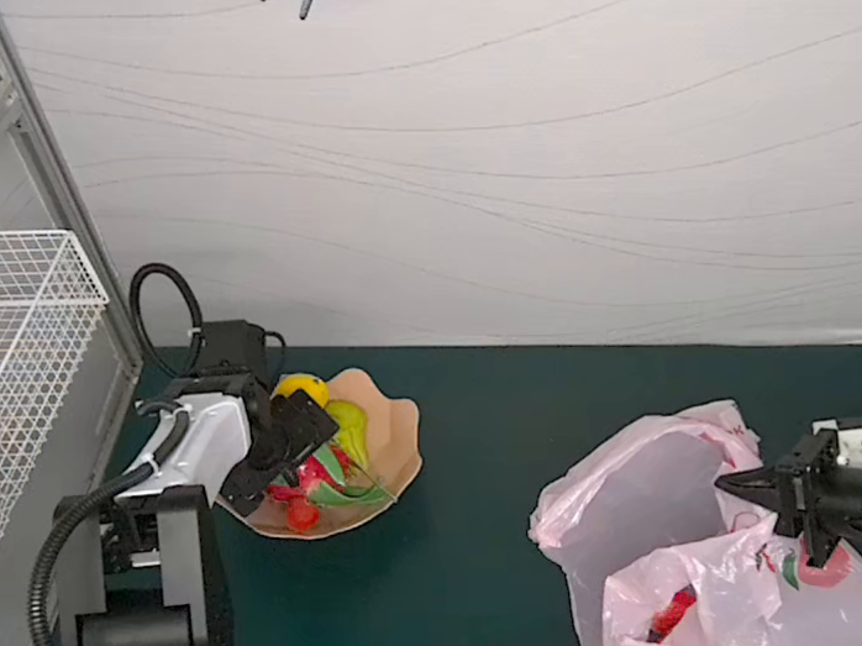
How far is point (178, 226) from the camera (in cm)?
112.2
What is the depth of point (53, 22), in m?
0.928
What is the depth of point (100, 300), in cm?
82.5
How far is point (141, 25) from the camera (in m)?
0.925
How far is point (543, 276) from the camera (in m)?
1.170
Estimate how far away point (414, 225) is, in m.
1.112
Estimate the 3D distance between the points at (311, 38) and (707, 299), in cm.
59.6
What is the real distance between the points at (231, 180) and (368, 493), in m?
0.400
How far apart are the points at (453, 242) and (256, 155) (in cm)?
25.4
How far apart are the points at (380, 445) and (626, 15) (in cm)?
55.6
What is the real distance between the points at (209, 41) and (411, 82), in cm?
21.2
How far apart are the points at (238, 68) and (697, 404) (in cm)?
60.2
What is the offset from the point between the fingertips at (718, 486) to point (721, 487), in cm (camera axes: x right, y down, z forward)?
0.1, 0.0, -1.2
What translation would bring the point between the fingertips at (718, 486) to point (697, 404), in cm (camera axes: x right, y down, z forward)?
0.3, -7.6, 11.7
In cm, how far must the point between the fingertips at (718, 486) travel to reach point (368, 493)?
42.3
